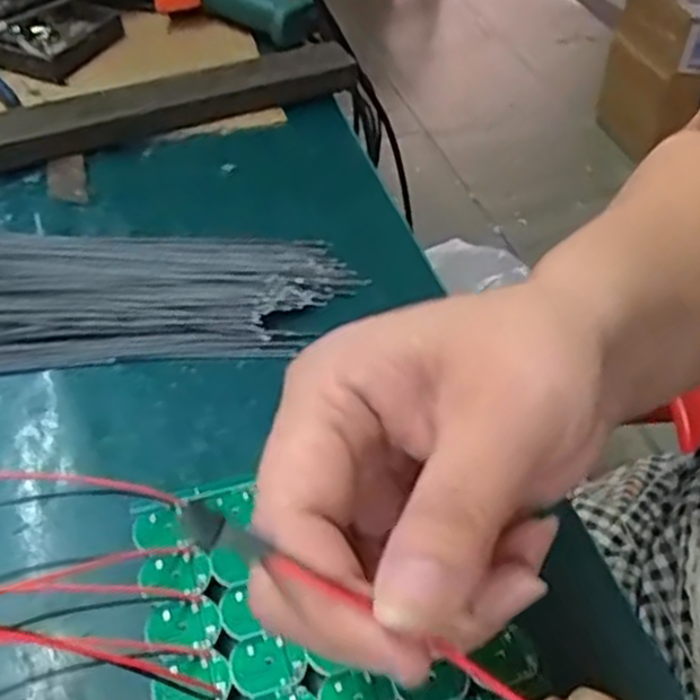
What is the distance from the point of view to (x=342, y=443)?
0.613ft

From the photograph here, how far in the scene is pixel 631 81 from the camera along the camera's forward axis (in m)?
1.765

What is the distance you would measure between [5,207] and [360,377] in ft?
0.961

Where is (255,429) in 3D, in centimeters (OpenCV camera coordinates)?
(-3.5, 3.0, 31.6)

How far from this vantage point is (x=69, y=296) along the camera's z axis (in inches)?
14.13

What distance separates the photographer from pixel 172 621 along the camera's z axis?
0.253 metres

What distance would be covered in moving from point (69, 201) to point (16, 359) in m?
0.113

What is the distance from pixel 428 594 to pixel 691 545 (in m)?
0.237

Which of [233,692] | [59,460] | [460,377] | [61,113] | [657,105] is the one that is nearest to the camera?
[460,377]

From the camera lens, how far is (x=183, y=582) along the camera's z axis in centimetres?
26.4

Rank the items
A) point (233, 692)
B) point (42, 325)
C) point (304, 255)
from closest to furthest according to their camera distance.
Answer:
point (233, 692) < point (42, 325) < point (304, 255)

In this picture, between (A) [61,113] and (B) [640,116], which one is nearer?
(A) [61,113]

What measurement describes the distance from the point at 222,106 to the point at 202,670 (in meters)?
0.322

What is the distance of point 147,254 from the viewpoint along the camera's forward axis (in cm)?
37.8

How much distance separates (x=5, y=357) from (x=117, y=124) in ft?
0.529

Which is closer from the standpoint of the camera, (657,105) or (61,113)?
(61,113)

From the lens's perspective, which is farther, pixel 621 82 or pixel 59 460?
pixel 621 82

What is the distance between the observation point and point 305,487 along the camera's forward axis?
0.586 feet

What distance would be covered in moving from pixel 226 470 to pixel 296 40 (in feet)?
1.089

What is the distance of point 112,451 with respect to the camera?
0.308 metres

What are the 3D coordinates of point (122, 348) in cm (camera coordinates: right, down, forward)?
(-9.1, 0.0, 34.6)

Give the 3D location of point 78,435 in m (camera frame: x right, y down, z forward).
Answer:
(-0.100, 0.032, 0.317)

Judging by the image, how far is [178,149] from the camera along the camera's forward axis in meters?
0.460
